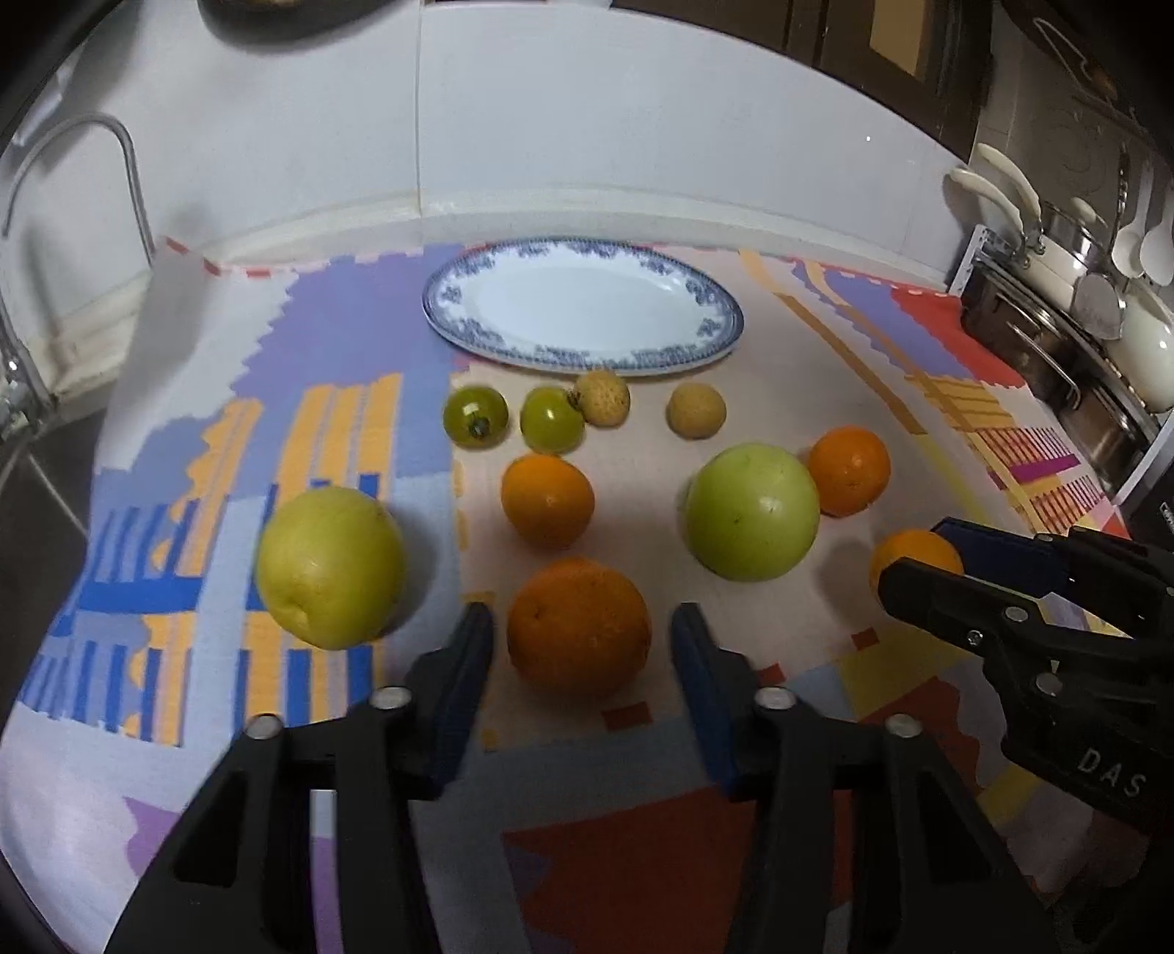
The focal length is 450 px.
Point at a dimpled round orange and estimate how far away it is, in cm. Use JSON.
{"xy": [579, 624], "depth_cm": 10.8}
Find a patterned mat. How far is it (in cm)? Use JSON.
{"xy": [807, 352], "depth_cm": 28.9}
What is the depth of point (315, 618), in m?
0.106
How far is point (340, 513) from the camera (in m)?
0.114
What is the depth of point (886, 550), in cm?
12.3
